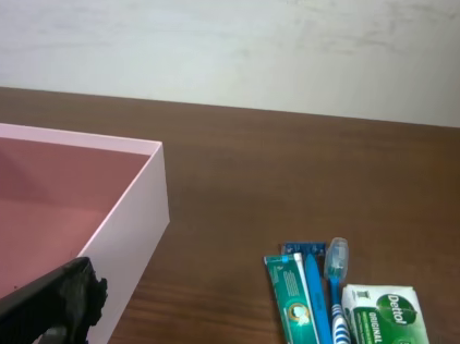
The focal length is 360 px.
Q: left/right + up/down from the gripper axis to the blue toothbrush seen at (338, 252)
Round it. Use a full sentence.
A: To line the gripper up with the blue toothbrush seen at (338, 252) in its own frame, it should move 2 inches right and 5 inches down.
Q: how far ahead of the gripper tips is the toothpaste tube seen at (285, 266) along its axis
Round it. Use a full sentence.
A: In the pointing direction, the distance still to close between the jaws and the toothpaste tube seen at (285, 266) is 6 inches.
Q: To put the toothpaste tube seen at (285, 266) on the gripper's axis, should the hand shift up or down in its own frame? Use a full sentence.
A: To aim directly at the toothpaste tube seen at (285, 266), the end effector must shift, in its own frame, down.
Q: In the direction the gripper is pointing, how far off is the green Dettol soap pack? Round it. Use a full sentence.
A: Measured along the approach axis, the fingertips are short of the green Dettol soap pack by 4 inches.
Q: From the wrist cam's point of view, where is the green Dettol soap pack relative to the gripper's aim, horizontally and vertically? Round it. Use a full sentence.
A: Lining up the fingers on the green Dettol soap pack means moving them 3 inches right and 5 inches down.
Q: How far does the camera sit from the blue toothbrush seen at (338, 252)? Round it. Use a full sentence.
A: The z-distance from the camera to the blue toothbrush seen at (338, 252) is 12 inches.
